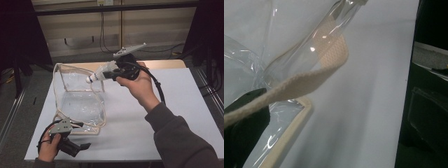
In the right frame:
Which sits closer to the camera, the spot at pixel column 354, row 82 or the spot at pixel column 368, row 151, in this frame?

The closer one is the spot at pixel column 368, row 151.

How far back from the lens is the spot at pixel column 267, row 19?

Looks like 0.297 m.

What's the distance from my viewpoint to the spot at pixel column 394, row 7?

Roughly 0.418 m.

